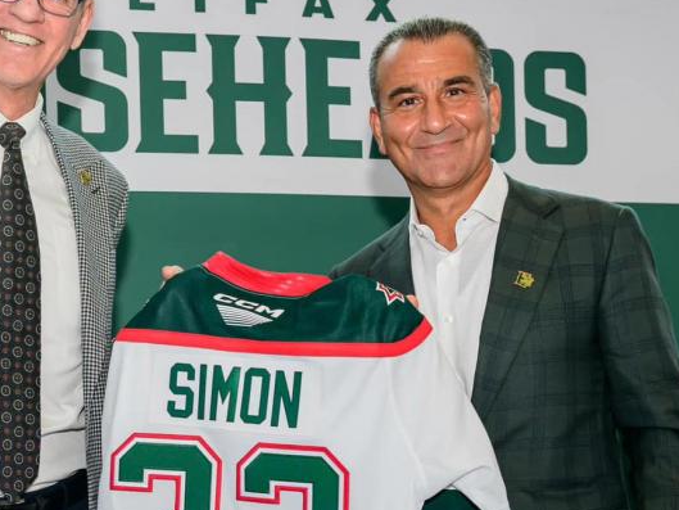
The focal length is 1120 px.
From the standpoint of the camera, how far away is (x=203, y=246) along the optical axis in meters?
3.12

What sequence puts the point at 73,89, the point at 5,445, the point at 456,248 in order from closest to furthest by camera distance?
1. the point at 5,445
2. the point at 456,248
3. the point at 73,89

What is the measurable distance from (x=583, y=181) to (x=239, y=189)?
1.07 meters

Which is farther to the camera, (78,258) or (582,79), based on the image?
(582,79)

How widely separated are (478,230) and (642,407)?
1.40 feet

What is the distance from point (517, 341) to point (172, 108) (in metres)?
1.52

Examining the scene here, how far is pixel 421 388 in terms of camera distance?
175 cm

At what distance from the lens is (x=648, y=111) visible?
354 cm

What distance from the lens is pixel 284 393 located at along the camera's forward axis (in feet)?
5.89

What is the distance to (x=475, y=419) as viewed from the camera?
5.78 ft

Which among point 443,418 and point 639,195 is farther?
point 639,195

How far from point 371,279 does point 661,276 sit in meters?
1.77

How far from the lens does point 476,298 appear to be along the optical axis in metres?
2.03

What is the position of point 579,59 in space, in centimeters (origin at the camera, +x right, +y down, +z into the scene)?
(73, -59, 349)

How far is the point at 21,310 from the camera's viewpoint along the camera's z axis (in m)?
1.73

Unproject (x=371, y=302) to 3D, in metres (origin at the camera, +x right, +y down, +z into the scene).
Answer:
(0.05, 0.08, 1.81)

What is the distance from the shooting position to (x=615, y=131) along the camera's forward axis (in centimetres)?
351

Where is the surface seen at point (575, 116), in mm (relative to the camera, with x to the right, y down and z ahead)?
(712, -420, 3473)

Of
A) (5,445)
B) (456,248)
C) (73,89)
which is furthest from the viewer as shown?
(73,89)

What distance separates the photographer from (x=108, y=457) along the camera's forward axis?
1759 mm

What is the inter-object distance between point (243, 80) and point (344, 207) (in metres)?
0.47

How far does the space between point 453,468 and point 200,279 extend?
1.71 ft

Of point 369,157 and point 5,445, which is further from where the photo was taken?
point 369,157
